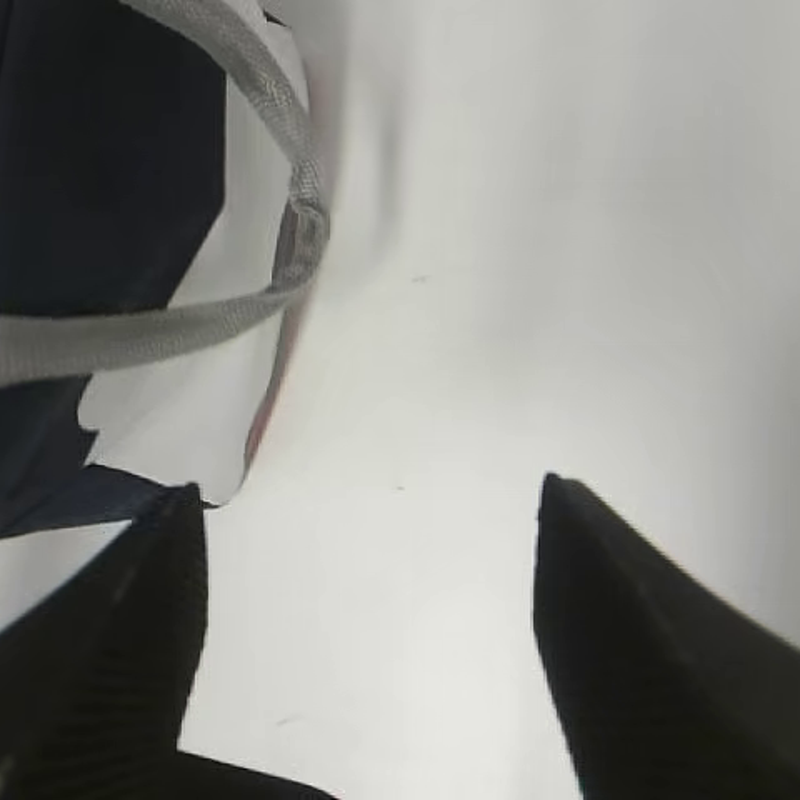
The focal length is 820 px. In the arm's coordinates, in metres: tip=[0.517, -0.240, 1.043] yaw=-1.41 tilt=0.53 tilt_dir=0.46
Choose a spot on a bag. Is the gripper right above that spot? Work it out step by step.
Bag: pixel (32, 145)
Where the gripper would land: (456, 468)
Offset right in the image ≈ -0.090 m
Offset up in the image ≈ 0.087 m
Image right, in the arm's axes = (cos(yaw), sin(yaw)) = (cos(-1.41), sin(-1.41)) = (0.160, -0.987)
Image up, in the arm's axes = (-sin(yaw), cos(yaw)) = (0.987, 0.160)
Move = offset right * image right + offset up * image up = -0.090 * (0.160, -0.987) + 0.087 * (0.987, 0.160) = (0.071, 0.103) m
New position = tip + move = (0.517, -0.240) + (0.071, 0.103) = (0.588, -0.137) m
Distance to move = sqrt(0.071^2 + 0.103^2) = 0.125 m
Lined up (within 0.02 m)? 0.125 >= 0.02, so no
